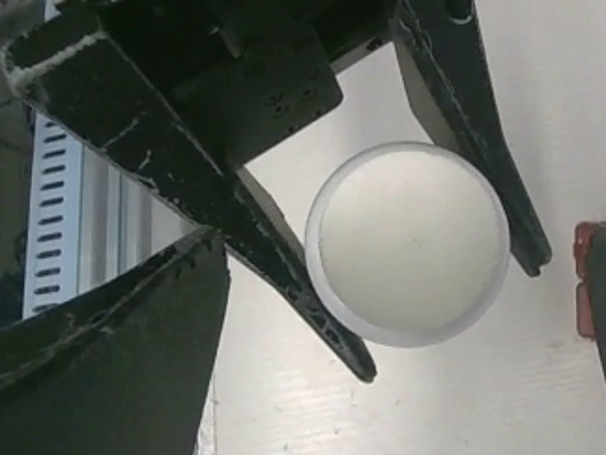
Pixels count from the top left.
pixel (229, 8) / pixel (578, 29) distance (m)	0.289
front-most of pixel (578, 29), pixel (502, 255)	pixel (502, 255)
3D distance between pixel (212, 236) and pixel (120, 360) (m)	0.046
